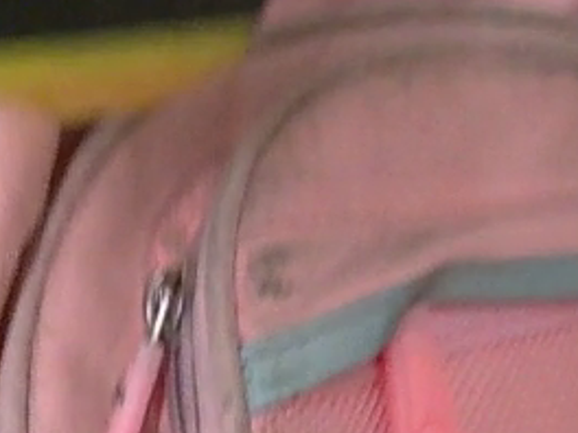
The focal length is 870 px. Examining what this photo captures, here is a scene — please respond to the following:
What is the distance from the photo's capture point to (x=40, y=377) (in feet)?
0.492

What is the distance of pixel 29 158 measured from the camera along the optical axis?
0.530ft

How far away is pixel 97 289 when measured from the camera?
0.161 metres

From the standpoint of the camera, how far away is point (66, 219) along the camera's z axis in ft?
0.534

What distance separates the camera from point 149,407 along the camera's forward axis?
6.17 inches

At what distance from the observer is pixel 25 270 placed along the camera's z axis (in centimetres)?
15.9

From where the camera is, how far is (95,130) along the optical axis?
0.172 metres

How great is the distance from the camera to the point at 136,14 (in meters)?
0.091

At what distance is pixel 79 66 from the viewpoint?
0.095 metres
